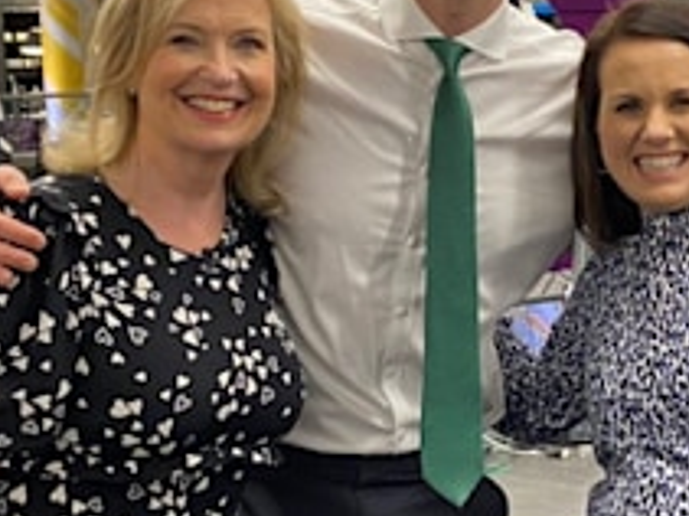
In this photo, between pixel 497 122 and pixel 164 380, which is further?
pixel 497 122

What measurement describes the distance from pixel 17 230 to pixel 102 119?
0.19 meters

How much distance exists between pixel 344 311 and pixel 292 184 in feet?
0.53

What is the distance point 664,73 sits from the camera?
1.98 meters

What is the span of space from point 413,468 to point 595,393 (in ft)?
0.77

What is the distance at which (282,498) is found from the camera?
6.70 ft

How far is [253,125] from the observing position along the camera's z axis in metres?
1.88

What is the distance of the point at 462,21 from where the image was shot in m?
2.09

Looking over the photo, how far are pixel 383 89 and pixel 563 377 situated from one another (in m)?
0.44

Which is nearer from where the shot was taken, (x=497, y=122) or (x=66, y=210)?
(x=66, y=210)

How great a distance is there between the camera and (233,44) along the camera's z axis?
1.86m

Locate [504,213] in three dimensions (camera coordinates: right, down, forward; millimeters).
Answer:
(198, -55, 2143)

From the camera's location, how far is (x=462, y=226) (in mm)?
2062

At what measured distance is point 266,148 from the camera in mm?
1996

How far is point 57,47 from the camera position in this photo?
37.8ft

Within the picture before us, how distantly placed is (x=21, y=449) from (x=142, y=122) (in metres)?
0.37

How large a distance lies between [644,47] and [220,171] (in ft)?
1.67

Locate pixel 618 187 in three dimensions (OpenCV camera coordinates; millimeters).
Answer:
(328, -84, 2062)

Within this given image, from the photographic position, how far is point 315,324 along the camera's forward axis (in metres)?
2.06

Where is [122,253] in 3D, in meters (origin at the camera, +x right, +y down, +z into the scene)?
(-0.23, 0.00, 1.83)
